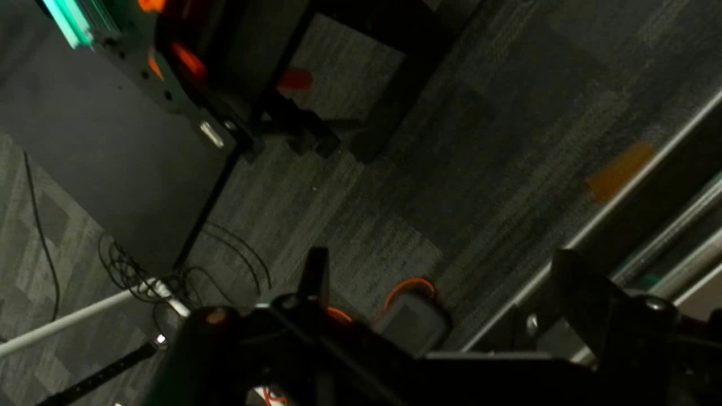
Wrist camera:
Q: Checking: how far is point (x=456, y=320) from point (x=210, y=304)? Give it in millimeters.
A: 811
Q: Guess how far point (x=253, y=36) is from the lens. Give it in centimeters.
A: 27.9
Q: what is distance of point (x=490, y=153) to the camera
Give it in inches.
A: 37.1
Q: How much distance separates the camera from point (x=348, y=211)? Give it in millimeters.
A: 1114
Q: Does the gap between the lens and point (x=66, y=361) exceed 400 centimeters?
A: Nope.
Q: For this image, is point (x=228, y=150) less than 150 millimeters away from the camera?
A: Nope.
